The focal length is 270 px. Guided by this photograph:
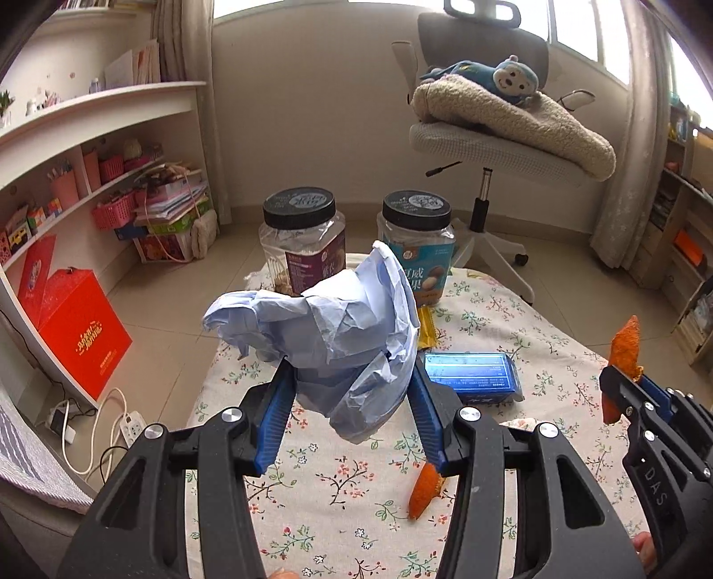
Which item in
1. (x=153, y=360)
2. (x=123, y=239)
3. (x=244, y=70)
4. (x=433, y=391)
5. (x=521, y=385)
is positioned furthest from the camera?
(x=123, y=239)

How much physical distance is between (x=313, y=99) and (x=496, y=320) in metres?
1.08

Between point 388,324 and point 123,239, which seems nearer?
point 388,324

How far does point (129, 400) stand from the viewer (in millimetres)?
520

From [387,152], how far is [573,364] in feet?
3.48

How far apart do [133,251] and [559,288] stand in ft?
6.32

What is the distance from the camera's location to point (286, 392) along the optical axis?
94mm

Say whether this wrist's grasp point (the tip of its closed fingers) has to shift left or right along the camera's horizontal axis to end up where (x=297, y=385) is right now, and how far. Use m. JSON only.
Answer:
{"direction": "left", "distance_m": 0.021}

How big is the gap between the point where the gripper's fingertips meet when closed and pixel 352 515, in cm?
18.1

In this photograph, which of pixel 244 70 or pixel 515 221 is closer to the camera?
pixel 244 70

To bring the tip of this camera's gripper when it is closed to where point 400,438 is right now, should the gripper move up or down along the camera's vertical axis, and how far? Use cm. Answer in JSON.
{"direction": "down", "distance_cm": 11.6}

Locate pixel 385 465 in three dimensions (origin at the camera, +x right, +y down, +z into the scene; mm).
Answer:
(35, 170, 236)

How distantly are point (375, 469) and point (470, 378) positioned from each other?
0.14 m

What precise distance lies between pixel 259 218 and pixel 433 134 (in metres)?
0.99

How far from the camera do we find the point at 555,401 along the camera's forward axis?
271 millimetres

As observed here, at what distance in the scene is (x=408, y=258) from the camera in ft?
1.13

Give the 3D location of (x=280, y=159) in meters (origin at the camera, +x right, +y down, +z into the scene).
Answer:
(-0.314, -0.609, 1.095)

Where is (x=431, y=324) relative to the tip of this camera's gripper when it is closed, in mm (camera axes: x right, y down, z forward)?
(107, 3, 223)

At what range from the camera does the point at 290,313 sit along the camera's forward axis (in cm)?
9.2

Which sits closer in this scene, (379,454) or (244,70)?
(379,454)

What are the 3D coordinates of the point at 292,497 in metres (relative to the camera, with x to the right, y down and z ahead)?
(-0.056, 0.194, 0.208)

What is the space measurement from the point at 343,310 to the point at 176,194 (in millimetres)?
1099

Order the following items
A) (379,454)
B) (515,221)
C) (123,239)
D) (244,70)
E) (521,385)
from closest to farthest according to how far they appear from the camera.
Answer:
(379,454) < (521,385) < (244,70) < (123,239) < (515,221)

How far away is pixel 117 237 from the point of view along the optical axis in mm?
908

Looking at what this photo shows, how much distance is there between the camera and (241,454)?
0.06 metres

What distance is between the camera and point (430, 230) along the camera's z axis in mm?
322

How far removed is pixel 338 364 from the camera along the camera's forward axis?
0.304ft
